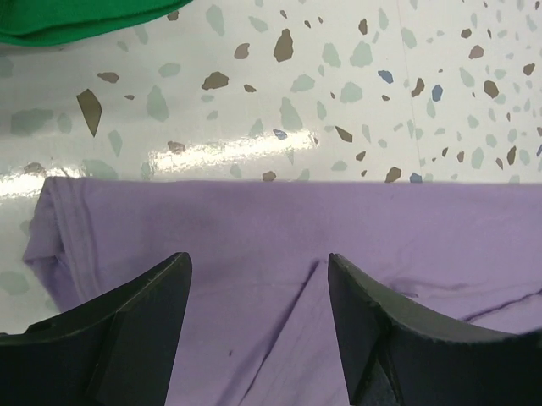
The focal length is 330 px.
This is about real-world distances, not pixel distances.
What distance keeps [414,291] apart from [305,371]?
116 mm

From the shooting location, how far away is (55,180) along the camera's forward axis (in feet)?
0.573

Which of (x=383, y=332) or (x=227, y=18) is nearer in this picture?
(x=383, y=332)

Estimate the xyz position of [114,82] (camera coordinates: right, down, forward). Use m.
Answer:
(-0.097, -0.074, 0.197)

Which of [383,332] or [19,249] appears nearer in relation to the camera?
[383,332]

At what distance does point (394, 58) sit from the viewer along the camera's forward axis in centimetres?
27.3

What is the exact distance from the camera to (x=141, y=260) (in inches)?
8.06

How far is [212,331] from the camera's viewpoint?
0.222 meters

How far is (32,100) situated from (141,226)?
0.092m

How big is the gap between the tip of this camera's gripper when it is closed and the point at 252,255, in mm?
84

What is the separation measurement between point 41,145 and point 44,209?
37mm

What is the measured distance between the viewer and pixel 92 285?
0.639 ft

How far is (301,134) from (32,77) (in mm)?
168

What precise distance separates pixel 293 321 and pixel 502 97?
0.975ft

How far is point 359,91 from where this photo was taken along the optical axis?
261 millimetres

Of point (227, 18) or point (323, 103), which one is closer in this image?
point (227, 18)

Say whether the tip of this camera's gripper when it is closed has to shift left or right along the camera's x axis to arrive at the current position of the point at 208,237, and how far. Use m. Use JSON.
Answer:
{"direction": "left", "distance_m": 0.037}

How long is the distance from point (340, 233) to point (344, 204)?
0.022m

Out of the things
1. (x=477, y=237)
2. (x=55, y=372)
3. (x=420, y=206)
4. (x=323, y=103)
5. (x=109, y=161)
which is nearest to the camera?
(x=55, y=372)

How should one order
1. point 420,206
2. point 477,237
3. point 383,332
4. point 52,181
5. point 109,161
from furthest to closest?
point 477,237 → point 420,206 → point 109,161 → point 52,181 → point 383,332

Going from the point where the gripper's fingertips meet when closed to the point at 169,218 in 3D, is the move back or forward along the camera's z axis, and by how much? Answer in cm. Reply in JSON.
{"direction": "forward", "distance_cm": 6.2}

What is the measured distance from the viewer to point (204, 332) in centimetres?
22.0

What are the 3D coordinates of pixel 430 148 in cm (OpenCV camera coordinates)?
(13.6, -5.1, 29.0)

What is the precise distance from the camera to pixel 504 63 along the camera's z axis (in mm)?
323

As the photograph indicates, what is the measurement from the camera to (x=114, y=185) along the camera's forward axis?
7.79 inches

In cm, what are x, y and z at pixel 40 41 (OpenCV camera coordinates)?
(-7.4, -5.2, 10.3)

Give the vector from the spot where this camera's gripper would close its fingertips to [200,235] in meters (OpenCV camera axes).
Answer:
(-0.042, -0.005, 0.070)
